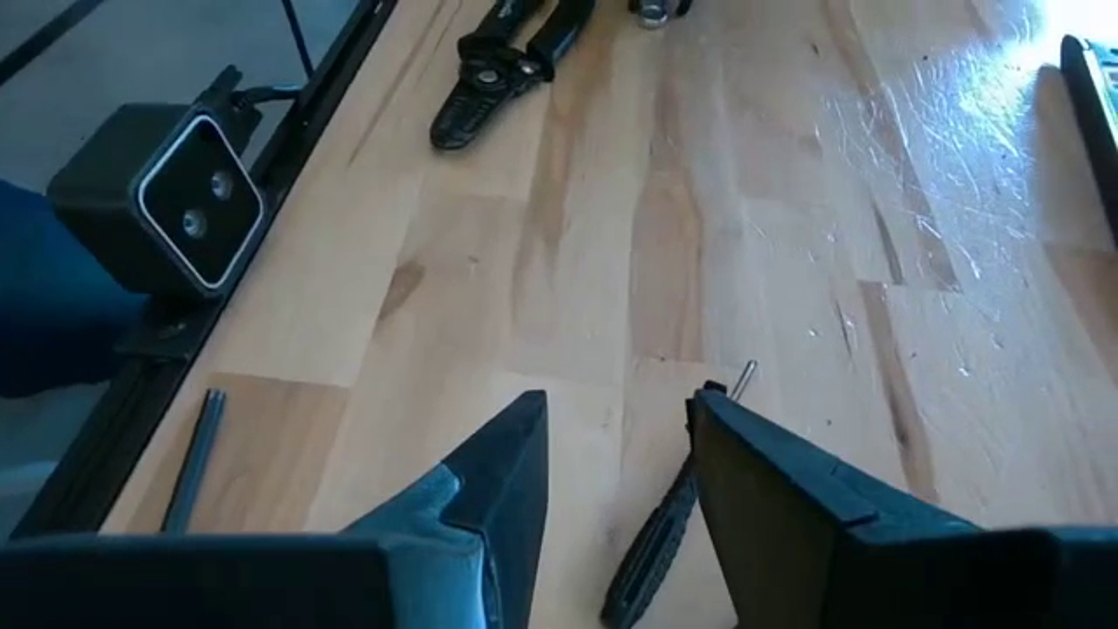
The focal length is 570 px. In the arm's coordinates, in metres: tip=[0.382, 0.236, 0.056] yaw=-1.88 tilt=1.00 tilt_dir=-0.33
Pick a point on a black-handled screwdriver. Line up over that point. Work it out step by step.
Black-handled screwdriver: at (655, 535)
Spot straight below the gripper: (597, 518)
Error right in the picture ≈ 0.015 m
Error up in the picture ≈ -0.006 m
Picture right, in the arm's axes = (cos(yaw), sin(yaw)) = (cos(-1.88), sin(-1.88)) = (-0.304, -0.953)
Picture up, in the arm's axes = (-sin(yaw), cos(yaw)) = (0.953, -0.304)
Move = error right × picture right + error up × picture up = 0.015 × (-0.304, -0.953) + (-0.006) × (0.953, -0.304) = (-0.010, -0.012) m
Goal = tip + move = (0.382, 0.236) + (-0.010, -0.012) = (0.372, 0.224) m
Distance to move = √((-0.010)² + (-0.012)²) = 0.016 m
Already lined up (within 0.02 m)? 0.016 < 0.02, so yes
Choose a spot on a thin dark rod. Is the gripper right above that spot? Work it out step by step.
Thin dark rod: at (193, 458)
Spot straight below the gripper: (597, 518)
Error right in the picture ≈ -0.117 m
Error up in the picture ≈ 0.013 m
Picture right, in the arm's axes = (cos(yaw), sin(yaw)) = (cos(-1.88), sin(-1.88)) = (-0.304, -0.953)
Picture up, in the arm's axes = (-sin(yaw), cos(yaw)) = (0.953, -0.304)
Move = error right × picture right + error up × picture up = -0.117 × (-0.304, -0.953) + 0.013 × (0.953, -0.304) = (0.048, 0.108) m
Goal = tip + move = (0.382, 0.236) + (0.048, 0.108) = (0.430, 0.344) m
Distance to move = √(0.048² + 0.108²) = 0.118 m
Lined up (within 0.02 m)? 0.118 ≥ 0.02, so no
